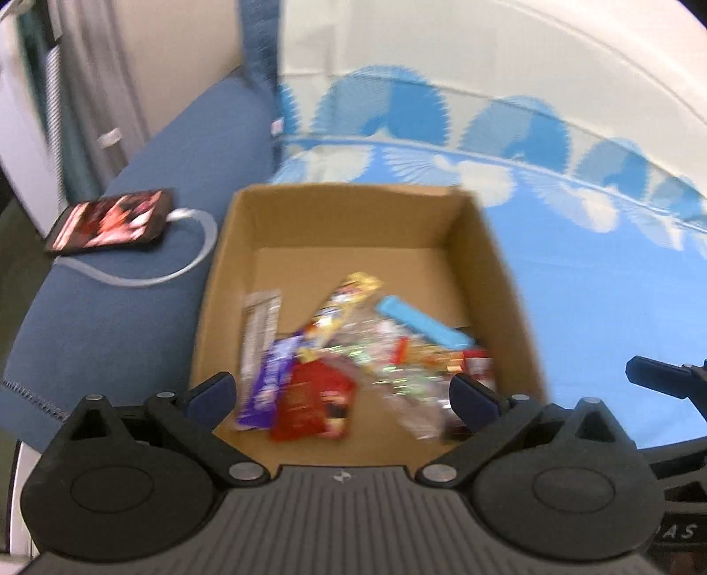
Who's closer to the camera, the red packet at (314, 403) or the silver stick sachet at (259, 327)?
The red packet
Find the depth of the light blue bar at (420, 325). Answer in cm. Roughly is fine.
35 cm
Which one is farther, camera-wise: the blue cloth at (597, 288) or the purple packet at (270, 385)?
The blue cloth
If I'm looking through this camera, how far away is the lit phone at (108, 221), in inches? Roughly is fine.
10 in
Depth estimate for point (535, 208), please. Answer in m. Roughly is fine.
0.55 m
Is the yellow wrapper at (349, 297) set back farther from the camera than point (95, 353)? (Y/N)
Y
